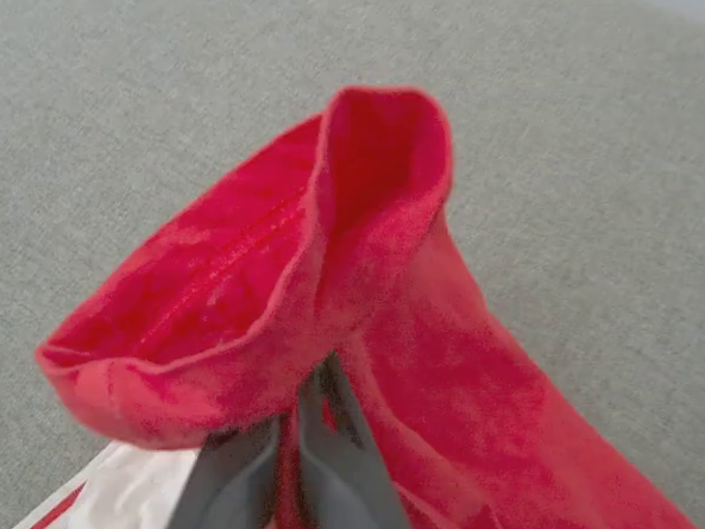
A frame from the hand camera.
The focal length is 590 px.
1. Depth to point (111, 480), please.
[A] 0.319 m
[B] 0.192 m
B
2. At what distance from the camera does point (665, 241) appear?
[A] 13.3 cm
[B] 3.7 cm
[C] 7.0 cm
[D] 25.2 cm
D
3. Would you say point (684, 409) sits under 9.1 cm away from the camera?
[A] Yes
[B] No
B
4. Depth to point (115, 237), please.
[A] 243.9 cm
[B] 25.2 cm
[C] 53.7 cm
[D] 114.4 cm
B
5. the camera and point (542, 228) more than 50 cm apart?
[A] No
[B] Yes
A
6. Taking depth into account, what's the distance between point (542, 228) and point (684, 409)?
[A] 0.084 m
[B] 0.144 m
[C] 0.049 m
A
